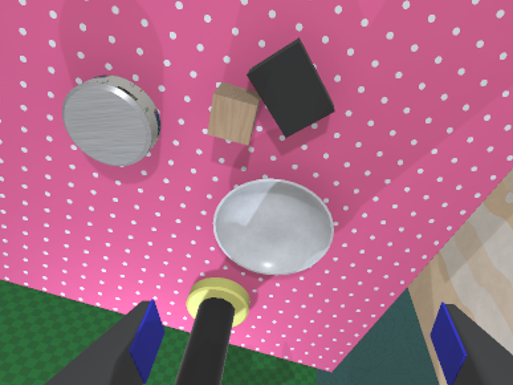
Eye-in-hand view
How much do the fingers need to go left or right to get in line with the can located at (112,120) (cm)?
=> Close to 17.6 cm to the left.
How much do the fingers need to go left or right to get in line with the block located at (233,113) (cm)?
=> Close to 5.8 cm to the left.
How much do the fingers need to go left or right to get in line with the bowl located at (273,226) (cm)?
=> Close to 2.8 cm to the left.
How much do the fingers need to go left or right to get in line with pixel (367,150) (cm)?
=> Close to 7.7 cm to the right.
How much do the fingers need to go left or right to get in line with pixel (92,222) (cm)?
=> Close to 26.1 cm to the left.
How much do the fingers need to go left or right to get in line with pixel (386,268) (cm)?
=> Close to 12.3 cm to the right.
